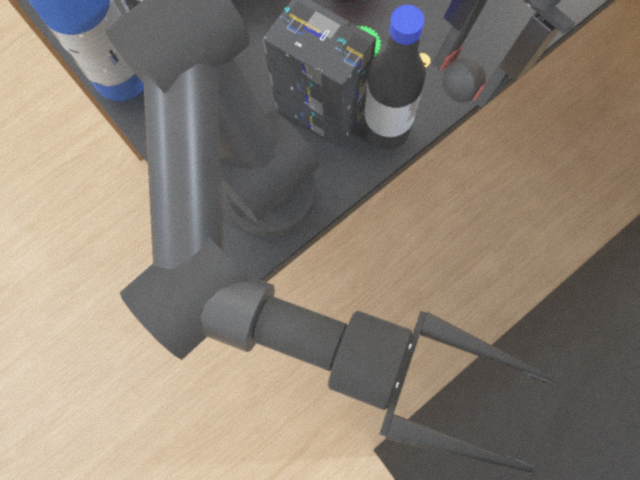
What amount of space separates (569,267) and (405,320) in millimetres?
469

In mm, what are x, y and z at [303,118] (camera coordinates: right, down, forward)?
(-21, -152, 765)

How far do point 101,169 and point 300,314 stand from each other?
4.602 feet

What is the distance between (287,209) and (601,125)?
4.500 ft

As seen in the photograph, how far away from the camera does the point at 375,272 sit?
166.8 cm

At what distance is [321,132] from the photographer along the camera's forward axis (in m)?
0.770

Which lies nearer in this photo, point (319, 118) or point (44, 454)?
point (319, 118)

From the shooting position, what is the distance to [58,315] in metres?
1.659

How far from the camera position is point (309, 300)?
165.3 centimetres

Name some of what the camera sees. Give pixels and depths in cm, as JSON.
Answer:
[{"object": "box", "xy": [319, 68], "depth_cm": 62.7}, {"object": "bottle", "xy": [395, 82], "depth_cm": 62.3}]

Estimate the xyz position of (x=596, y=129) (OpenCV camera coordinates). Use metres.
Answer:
(0.792, -0.317, 1.756)

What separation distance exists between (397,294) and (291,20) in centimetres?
110.4

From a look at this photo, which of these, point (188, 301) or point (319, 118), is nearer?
point (188, 301)

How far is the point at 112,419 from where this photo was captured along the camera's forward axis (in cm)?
158.8

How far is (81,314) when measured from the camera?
5.440 ft

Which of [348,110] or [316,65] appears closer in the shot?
[316,65]

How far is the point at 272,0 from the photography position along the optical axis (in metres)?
0.831

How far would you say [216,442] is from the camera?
156.7 cm
